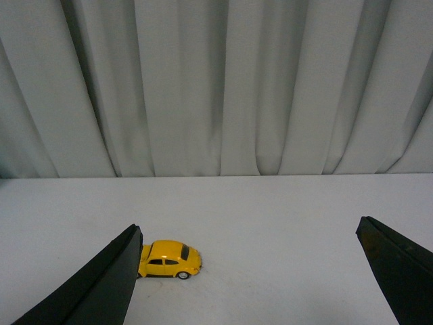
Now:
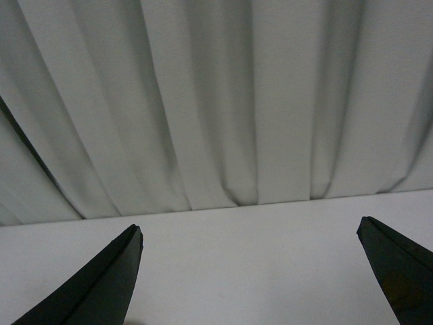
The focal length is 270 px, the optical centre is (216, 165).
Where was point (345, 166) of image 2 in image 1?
[356, 143]
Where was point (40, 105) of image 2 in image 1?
[117, 61]
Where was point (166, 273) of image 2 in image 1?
[204, 218]
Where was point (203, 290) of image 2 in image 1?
[240, 231]
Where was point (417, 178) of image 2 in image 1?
[409, 161]
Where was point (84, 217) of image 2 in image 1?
[119, 175]
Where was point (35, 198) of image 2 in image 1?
[82, 150]
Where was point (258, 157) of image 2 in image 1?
[290, 127]
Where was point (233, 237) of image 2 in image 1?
[260, 196]
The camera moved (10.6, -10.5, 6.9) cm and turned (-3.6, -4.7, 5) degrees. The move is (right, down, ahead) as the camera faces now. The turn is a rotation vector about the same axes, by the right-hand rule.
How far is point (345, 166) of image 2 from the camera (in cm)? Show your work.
Same point in image 1: (356, 143)
Lens distortion: small
With the camera's turn undone = (356, 143) rotated by (3.6, 4.7, -5) degrees = (383, 110)
Shift in y = 110 − 166 = -56 px
Pixels from centre = 110 − 165 = -55 px
Depth = (focal length × move down − pixels from centre × move ahead) / shift = (270 × (-10.5) − (-55) × 6.9) / (-56) = (-2835 − (-379.5)) / (-56) = -2455.5 / (-56) = 43.8 cm
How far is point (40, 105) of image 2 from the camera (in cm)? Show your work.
Same point in image 1: (117, 61)
Lens distortion: small
With the camera's turn undone = (117, 61) rotated by (3.6, 4.7, -5) degrees = (130, 52)
Shift in x = 130 − 40 = 90 px
Pixels from centre = 130 − 216 = -86 px
Depth = (focal length × move right − pixels from centre × move ahead) / shift = (270 × 10.6 − (-86) × 6.9) / 90 = (2862 − (-593.4)) / 90 = 3455.4 / 90 = 38.4 cm
